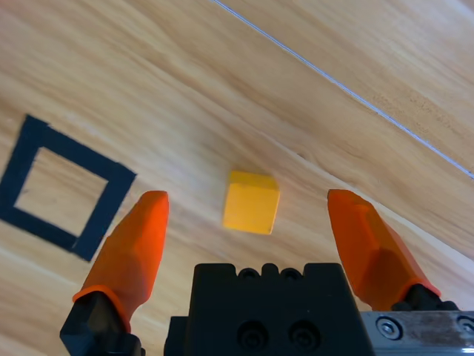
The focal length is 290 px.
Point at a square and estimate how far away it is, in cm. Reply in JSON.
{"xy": [37, 135], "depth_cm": 24.4}
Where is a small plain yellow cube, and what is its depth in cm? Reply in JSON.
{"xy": [254, 193], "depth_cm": 22.1}
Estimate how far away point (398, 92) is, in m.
0.24
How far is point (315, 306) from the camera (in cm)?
7.1
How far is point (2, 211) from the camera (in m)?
0.26
